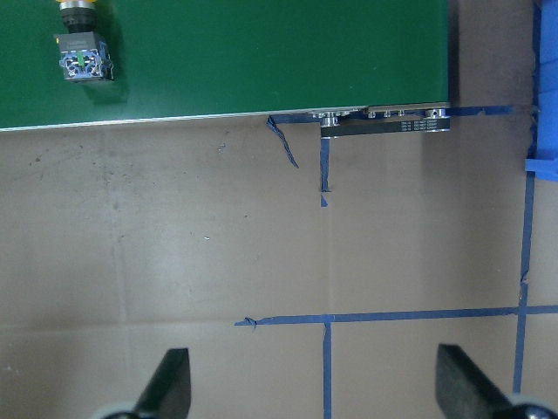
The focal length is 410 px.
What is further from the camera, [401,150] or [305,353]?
[305,353]

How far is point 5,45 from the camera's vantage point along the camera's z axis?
1.245ft

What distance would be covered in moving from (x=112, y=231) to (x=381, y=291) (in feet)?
1.078

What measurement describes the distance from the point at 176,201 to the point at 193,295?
0.380 feet

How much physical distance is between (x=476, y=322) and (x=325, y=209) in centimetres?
23.4

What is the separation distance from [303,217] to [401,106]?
16.7 cm

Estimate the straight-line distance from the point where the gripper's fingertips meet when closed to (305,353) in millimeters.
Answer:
363

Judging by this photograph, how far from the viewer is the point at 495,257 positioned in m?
0.484

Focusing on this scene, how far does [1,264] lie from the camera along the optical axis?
19.02 inches

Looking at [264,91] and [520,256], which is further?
[520,256]

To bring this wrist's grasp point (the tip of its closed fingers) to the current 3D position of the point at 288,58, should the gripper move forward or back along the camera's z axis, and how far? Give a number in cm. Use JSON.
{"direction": "forward", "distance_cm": 22.1}

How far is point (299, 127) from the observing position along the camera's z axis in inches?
18.10

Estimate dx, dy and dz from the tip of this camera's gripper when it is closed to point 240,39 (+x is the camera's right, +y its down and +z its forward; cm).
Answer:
(-5.0, -21.6, 21.9)

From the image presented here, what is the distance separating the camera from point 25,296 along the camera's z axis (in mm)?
489

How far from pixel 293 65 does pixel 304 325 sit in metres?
0.301

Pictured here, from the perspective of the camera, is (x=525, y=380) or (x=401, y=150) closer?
(x=401, y=150)

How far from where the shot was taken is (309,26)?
14.88 inches

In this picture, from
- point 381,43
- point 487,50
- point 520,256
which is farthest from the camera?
point 520,256

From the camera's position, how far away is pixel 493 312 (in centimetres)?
49.5

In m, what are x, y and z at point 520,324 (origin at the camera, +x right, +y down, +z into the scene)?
(0.295, 0.141, 0.497)

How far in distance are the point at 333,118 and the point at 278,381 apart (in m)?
0.327

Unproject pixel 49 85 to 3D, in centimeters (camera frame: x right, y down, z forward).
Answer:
(-22.0, -11.8, 38.4)

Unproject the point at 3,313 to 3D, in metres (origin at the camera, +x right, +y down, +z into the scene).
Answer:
(-0.339, 0.127, 0.493)

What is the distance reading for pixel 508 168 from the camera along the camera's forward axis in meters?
0.468

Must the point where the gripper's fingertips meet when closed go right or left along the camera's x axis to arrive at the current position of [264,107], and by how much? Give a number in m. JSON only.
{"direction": "left", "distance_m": 0.027}

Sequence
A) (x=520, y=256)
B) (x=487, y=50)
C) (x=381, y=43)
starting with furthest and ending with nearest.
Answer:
(x=520, y=256) → (x=487, y=50) → (x=381, y=43)

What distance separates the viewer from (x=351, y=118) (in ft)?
1.353
